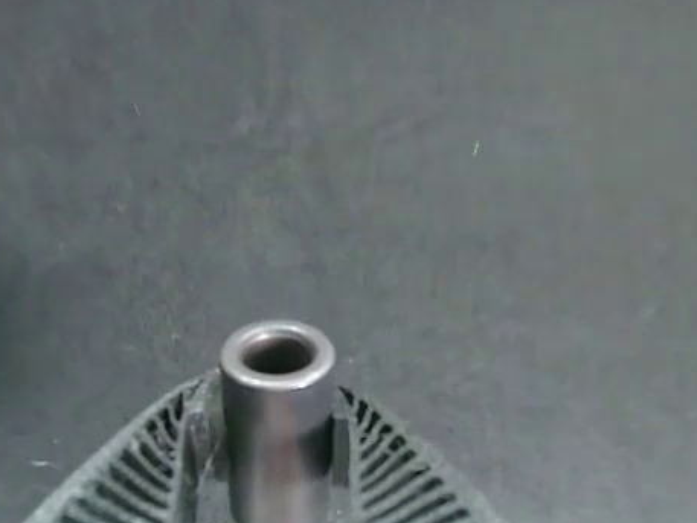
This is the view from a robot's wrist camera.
Operator: I want to know how far the point at x=281, y=258 is from the camera. Round it.
Robot: 25 cm
Operator: For the log: distance between the point at x=467, y=276 and the point at x=60, y=252? Round it.
Robot: 15 cm
Operator: how far between the point at x=443, y=202 and the point at x=467, y=333
Round it.
Robot: 5 cm
Operator: I need to know which is nearer the camera, the point at x=467, y=333 or the point at x=60, y=252.
Robot: the point at x=60, y=252
Operator: Checking: how far is the point at x=587, y=31 from my camera right now? Round it.
Robot: 33 cm
Operator: What's the depth to the point at x=345, y=11? Round it.
Robot: 29 cm
Operator: Taking 50 cm as the threshold, is the point at x=443, y=202 beyond it from the camera? Write 1 for yes and 0 for no.
Robot: 0
Operator: Tell me how far into the scene the point at x=467, y=276 sits, measured from the camera. Round it.
Robot: 28 cm
